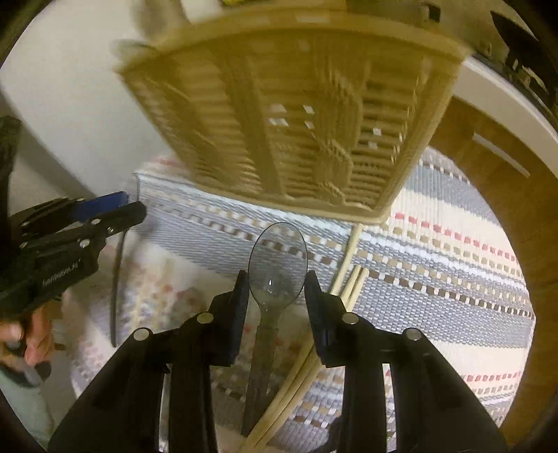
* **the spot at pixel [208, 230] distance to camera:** 0.190 meters
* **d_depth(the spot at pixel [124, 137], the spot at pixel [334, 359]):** 0.282 meters
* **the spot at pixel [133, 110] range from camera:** 0.338 meters
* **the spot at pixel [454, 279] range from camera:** 0.138 meters
